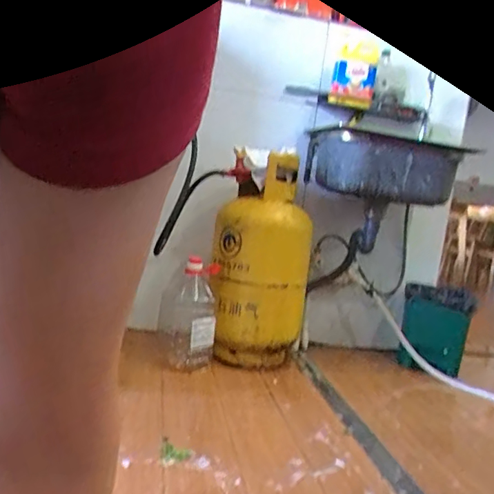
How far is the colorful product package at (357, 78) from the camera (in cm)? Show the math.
Opposite edges: (363, 38), (350, 107)
True size: about 23.2 cm
Size in pixels = sqrt((363 - 350)^2 + (107 - 38)^2) = 70 px
Focal length: about 510 px
Distance from the camera = focal length * true size / size in pixels = 510 * 23.2 / 70 = 169.0 cm
